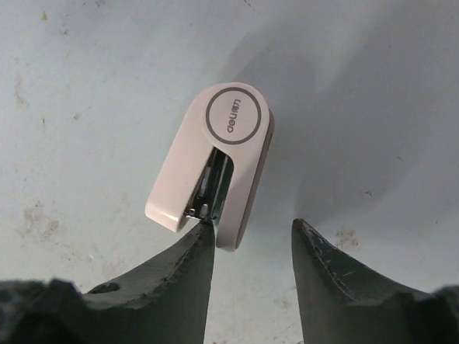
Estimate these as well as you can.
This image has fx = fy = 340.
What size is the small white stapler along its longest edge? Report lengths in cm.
roughly 6 cm
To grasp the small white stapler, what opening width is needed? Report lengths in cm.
roughly 4 cm
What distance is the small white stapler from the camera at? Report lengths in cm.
roughly 13 cm
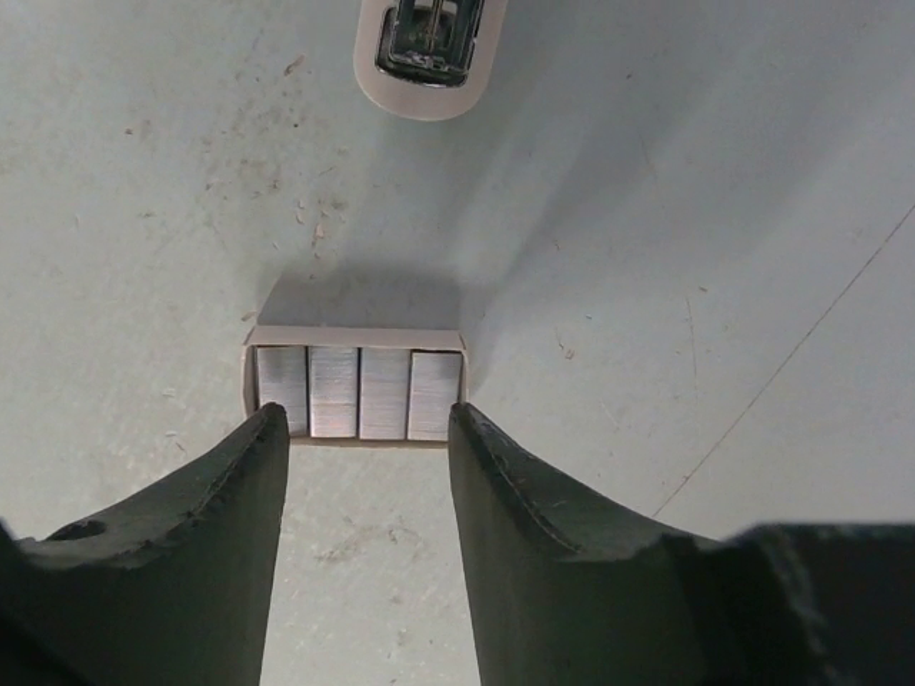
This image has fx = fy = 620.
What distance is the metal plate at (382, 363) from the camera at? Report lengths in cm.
roughly 16 cm
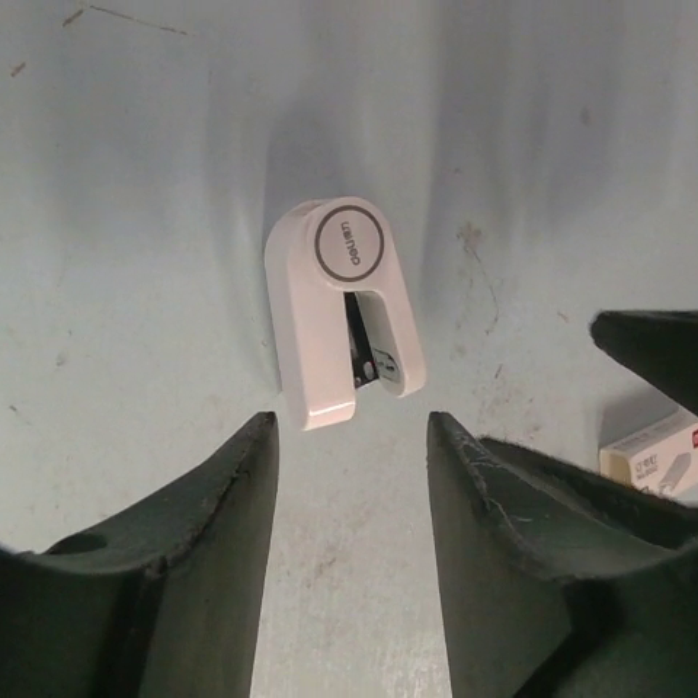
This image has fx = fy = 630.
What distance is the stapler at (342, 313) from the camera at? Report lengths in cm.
roughly 18 cm
